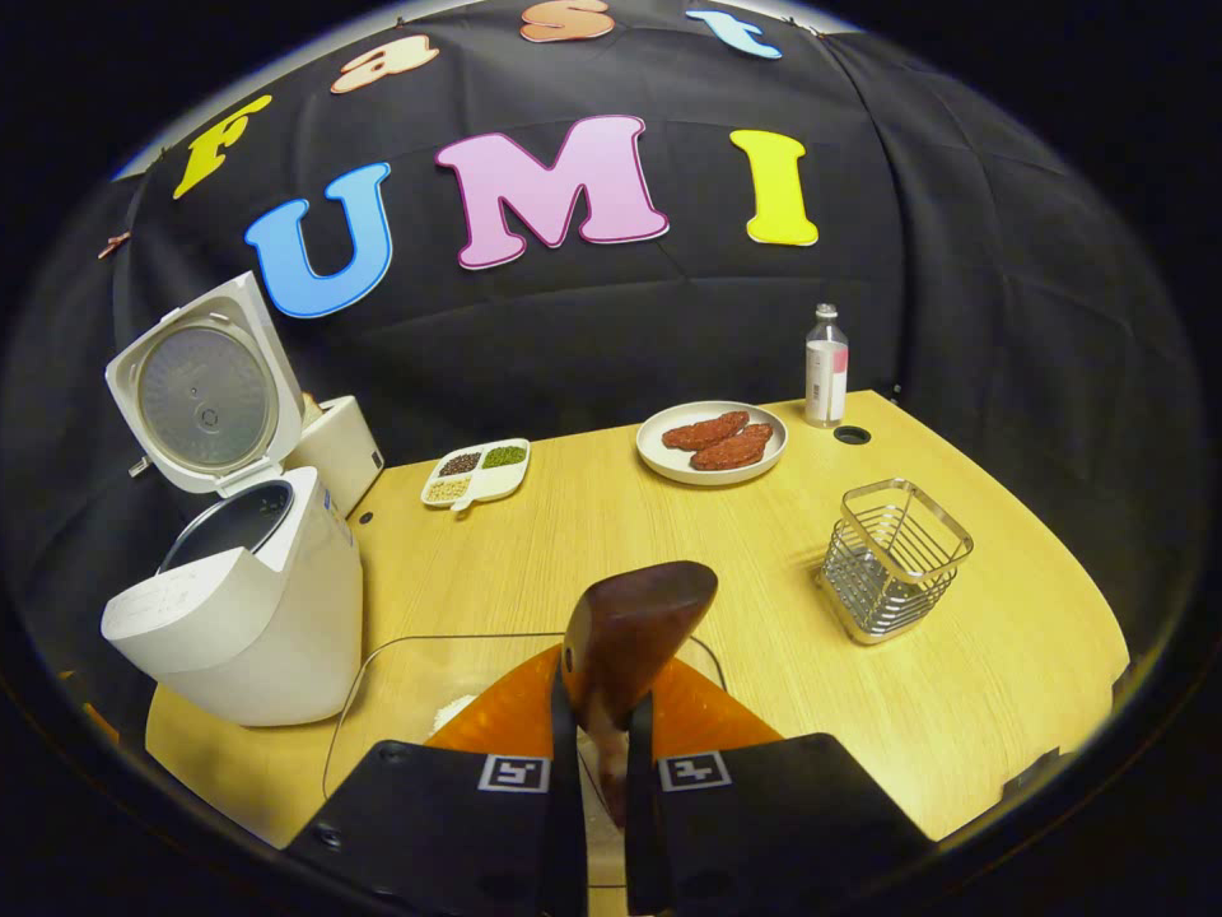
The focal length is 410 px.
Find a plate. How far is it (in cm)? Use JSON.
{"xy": [677, 466], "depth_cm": 51.1}
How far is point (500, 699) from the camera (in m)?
0.092
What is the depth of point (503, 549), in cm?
43.4
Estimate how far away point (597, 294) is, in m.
0.635
